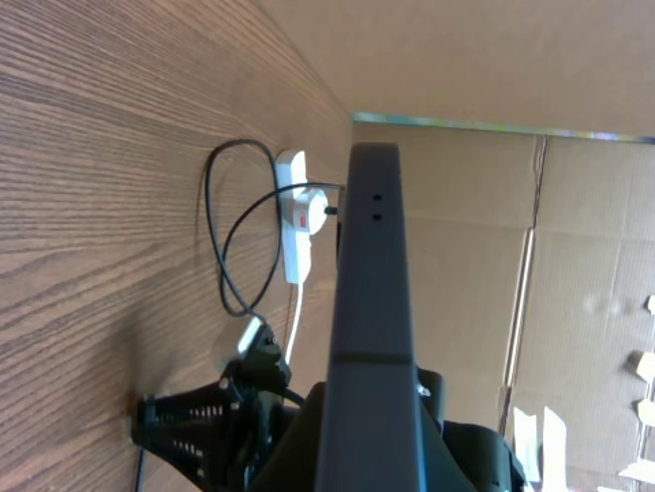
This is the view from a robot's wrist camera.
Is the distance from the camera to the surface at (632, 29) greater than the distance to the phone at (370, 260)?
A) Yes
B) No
A) Yes
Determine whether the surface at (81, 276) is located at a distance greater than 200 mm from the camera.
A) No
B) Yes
B) Yes
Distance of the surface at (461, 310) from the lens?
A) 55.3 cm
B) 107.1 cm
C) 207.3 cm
B) 107.1 cm
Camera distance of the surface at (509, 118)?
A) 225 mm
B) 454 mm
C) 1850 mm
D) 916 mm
D) 916 mm
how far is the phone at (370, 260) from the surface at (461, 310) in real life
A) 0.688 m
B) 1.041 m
B) 1.041 m
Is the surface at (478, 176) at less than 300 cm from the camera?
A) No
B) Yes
B) Yes
